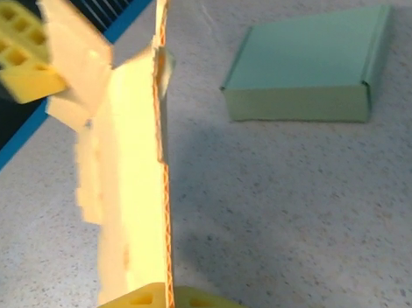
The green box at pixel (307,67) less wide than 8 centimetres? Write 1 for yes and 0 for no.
0
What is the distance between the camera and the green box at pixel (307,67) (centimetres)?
34.1 centimetres
